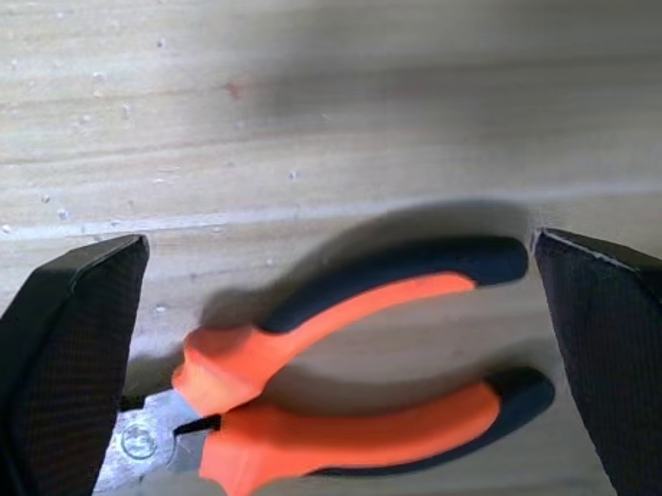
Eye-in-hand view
- From where this photo was taken, how far away is point <399, 145>?
- I'd estimate 14.8 centimetres.
- Point <327, 209> and point <615, 433>: which is further from the camera?
- That's point <327, 209>.
- Depth order question: does point <20, 351> come after point <78, 2> going away from the camera?
- no
- What depth would a depth sensor at the camera report for point <199, 446>?
- I'd say 14.2 centimetres.
- Compute the depth of point <333, 245> in camera coordinates.
- 15.0 centimetres, roughly.
- Find the distance between point <327, 209> and point <333, 245>.
- Looks like 1.0 centimetres.
